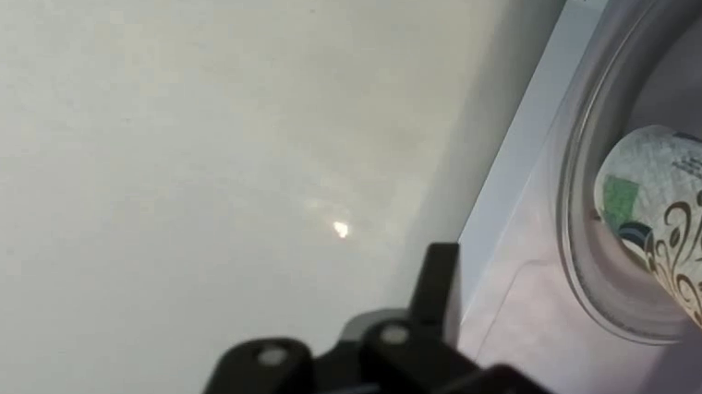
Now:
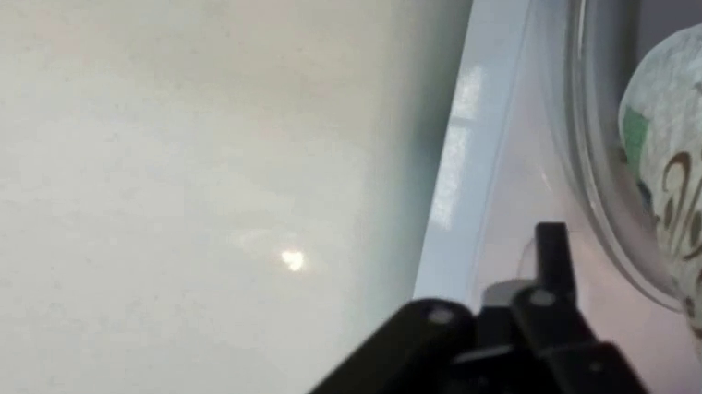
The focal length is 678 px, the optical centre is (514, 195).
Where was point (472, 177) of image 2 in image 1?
[492, 213]
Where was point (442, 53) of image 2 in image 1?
[490, 125]
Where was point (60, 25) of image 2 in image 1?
[272, 80]
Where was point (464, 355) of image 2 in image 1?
on the gripper
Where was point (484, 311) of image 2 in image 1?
on the gripper
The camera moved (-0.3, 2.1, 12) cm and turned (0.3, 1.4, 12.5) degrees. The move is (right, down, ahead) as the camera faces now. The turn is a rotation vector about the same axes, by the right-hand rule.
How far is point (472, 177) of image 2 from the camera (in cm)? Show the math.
In image 1: (492, 213)
Lens distortion: small
Corrected for the turn = (492, 213) rotated by (-0.3, -1.4, -12.5) degrees = (480, 223)
Parallax in y = 223 - 177 = 46 px
Pixels from centre = 223 - 195 = 28 px
Depth = (focal length * move down - pixels from centre * move ahead) / parallax = (678 * 2.1 - 28 * 12) / 46 = (1423.8 - 336) / 46 = 1087.8 / 46 = 23.6 cm
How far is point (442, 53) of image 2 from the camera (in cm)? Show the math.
In image 1: (490, 125)
Lens distortion: small
Corrected for the turn = (490, 125) rotated by (-0.3, -1.4, -12.5) degrees = (459, 137)
Parallax in y = 137 - 53 = 84 px
Pixels from centre = 137 - 195 = -58 px
Depth = (focal length * move down - pixels from centre * move ahead) / parallax = (678 * 2.1 - (-58) * 12) / 84 = (1423.8 - (-696)) / 84 = 2119.8 / 84 = 25.2 cm
